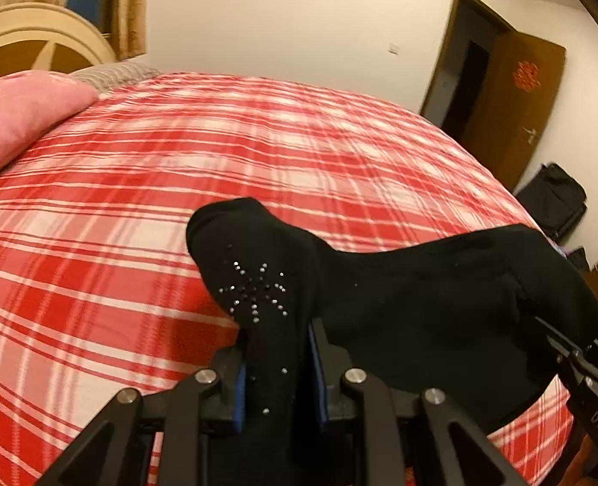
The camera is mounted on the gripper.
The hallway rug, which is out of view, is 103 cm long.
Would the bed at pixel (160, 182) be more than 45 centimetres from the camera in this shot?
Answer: nope
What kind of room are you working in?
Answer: I am in a bedroom.
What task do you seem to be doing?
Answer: Handling or folding a black garment
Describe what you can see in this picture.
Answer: Black grippers are at a black garment with shiny studs, above a bed with a red and white plaid cover, with a pink pillow to the left and an open brown door in the background.
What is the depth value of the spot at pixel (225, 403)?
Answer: From the lens, the spot at pixel (225, 403) is about 6.3 centimetres away.
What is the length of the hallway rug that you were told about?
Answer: The hallway rug is 103 cm long.
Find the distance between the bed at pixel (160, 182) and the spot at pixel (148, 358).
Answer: The direct distance between the bed at pixel (160, 182) and the spot at pixel (148, 358) works out to 23.5 centimetres.
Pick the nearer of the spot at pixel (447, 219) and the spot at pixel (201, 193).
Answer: The spot at pixel (447, 219) and the spot at pixel (201, 193) differ in depth, and the closer of them is the spot at pixel (201, 193).
